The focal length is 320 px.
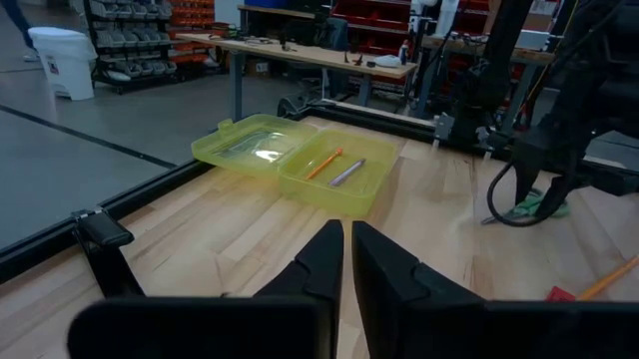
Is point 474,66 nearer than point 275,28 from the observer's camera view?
Yes

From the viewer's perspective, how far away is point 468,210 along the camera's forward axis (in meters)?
0.475

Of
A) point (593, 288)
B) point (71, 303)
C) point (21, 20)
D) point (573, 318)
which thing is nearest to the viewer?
point (573, 318)

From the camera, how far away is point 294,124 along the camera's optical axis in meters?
0.634

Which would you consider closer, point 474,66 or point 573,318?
point 573,318

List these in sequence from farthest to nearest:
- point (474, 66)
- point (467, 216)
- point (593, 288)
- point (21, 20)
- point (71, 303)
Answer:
1. point (21, 20)
2. point (474, 66)
3. point (467, 216)
4. point (593, 288)
5. point (71, 303)

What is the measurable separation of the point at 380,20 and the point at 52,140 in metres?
3.151

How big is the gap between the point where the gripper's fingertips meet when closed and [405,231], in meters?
0.319

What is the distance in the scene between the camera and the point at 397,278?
0.067 meters

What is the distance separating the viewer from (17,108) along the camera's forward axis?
9.187 feet

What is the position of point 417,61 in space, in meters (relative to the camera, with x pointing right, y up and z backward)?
(0.717, 0.906, -2.401)

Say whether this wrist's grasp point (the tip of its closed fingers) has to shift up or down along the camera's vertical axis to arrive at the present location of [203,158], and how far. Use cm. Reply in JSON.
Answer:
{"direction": "up", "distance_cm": 5.5}

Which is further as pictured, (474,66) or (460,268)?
(474,66)

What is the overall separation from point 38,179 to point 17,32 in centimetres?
289.8

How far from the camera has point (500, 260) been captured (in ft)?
1.251

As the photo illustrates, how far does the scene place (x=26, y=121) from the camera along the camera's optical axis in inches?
102.04

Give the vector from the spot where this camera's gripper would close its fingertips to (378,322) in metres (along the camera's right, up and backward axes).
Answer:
(0.003, -0.014, 0.034)

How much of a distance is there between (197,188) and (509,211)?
456mm

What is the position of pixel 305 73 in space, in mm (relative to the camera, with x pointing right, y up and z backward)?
(-214, 1399, -4126)

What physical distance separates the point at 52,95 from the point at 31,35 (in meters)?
0.565

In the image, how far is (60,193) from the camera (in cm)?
177.8

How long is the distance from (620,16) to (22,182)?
99.44 inches

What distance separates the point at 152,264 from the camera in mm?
311

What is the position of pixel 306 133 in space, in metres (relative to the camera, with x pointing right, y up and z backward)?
(-0.030, 0.095, -0.622)

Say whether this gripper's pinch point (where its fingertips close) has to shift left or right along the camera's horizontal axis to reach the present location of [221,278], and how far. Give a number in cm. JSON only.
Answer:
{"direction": "left", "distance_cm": 10.6}

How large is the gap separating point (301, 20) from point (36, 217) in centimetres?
277.5

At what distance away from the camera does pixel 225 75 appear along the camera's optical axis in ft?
15.454
